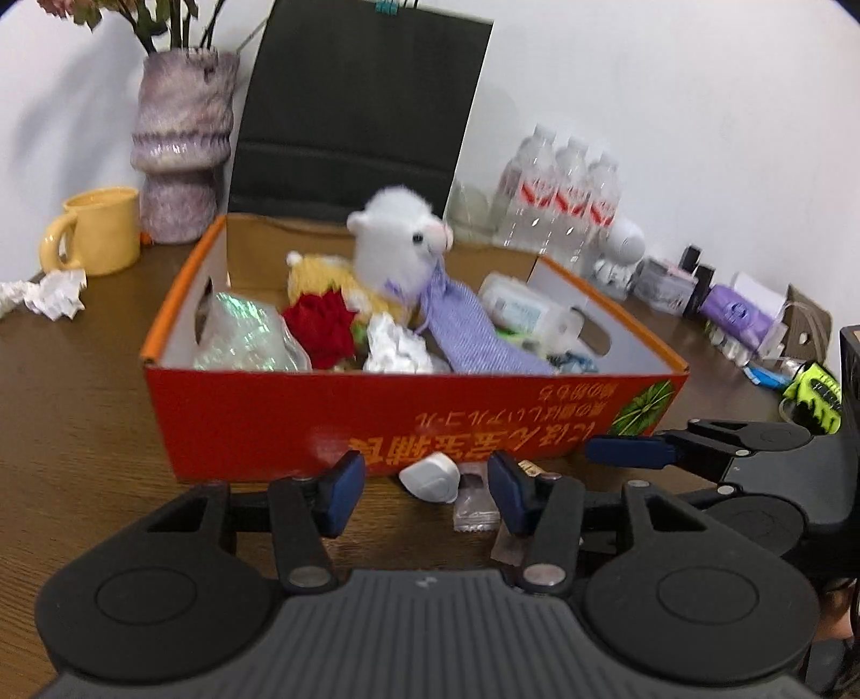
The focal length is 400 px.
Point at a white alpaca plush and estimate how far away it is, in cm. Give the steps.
Location: (401, 241)
Endpoints: (365, 285), (421, 197)
Apparent span = √((421 − 365)² + (285 − 197)²) = 104 px
Real span ≈ 7.0 cm
Distance from the camera = focal length × real span ÷ apparent span = 400 × 7.0 ÷ 104 = 26.9 cm
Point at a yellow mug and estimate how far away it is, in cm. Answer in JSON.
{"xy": [100, 227], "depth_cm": 28.3}
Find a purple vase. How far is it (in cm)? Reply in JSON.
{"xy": [183, 127], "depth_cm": 32.3}
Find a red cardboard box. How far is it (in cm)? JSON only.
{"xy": [228, 426], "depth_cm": 15.2}
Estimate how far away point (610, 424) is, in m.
0.244
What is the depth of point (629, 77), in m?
0.481
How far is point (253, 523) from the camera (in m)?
0.091
